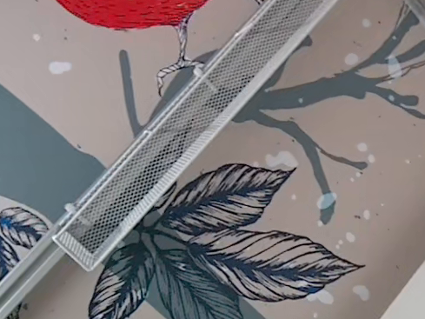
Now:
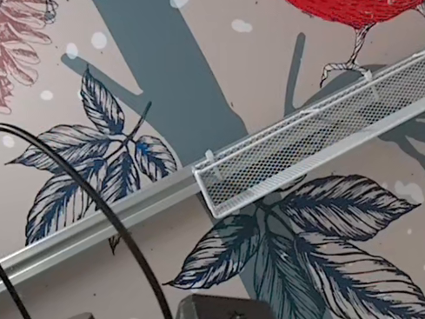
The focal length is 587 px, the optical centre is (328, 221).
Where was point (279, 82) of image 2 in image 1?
[117, 106]
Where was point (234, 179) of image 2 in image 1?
[104, 218]
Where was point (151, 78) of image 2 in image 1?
out of view
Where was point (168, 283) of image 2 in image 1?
out of view
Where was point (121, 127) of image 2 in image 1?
out of view
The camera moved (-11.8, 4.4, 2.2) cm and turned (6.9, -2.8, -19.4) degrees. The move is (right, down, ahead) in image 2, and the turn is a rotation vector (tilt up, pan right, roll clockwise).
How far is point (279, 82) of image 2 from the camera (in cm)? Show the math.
Match in image 1: (117, 106)
Lens distortion: small, but non-square pixels can throw off triangulation
Depth ≈ 72.1 cm
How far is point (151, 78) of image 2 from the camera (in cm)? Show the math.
Match in image 1: out of view, so can't triangulate
Depth ≈ 68.2 cm
